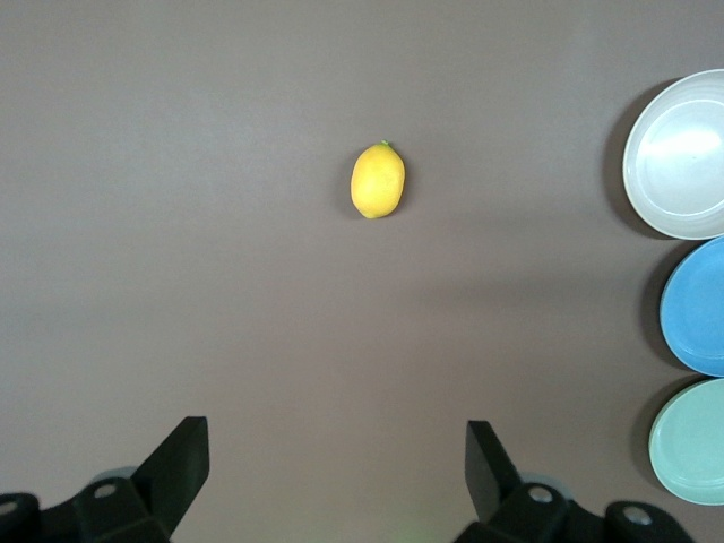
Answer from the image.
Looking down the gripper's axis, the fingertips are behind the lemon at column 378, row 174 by 35.0 cm.
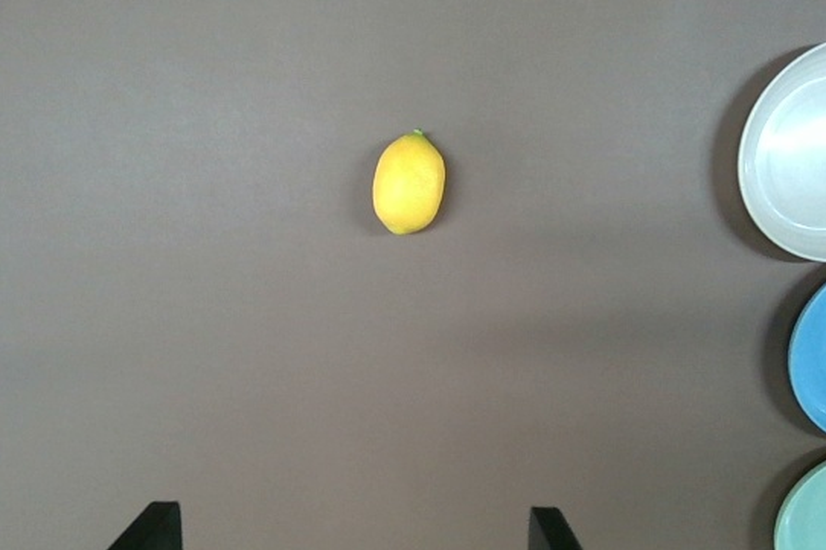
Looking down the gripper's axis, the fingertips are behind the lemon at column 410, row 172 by 35.2 cm.
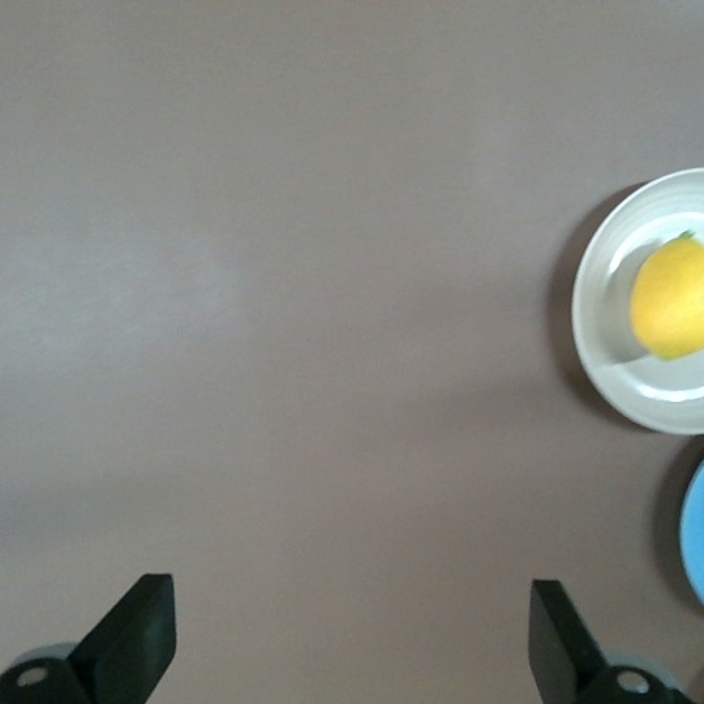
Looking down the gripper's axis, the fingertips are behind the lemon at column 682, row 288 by 25.3 cm.
